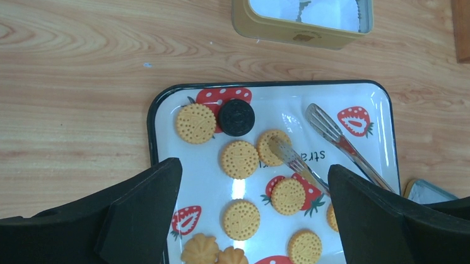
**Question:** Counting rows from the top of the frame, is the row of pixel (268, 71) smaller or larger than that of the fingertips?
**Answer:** Smaller

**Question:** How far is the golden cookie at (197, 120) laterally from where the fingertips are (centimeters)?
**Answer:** 6.9 centimeters left

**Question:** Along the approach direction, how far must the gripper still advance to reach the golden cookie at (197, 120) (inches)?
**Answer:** 5.2 inches

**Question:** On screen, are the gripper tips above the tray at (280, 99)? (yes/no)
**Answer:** No

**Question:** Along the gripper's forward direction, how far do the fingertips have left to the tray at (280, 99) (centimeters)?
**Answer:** 19.1 centimeters

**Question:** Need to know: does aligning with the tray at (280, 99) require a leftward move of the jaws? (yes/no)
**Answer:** No

